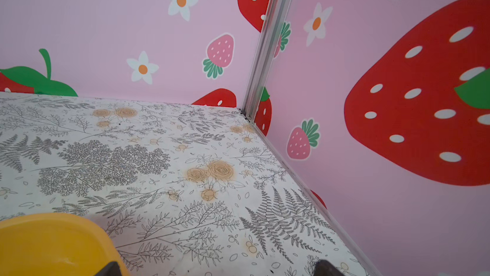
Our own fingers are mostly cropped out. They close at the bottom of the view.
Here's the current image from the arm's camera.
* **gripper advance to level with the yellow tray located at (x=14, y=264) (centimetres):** 2.6
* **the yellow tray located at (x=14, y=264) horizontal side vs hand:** left
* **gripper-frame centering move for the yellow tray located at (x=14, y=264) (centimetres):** left: 13.0 and down: 2.7
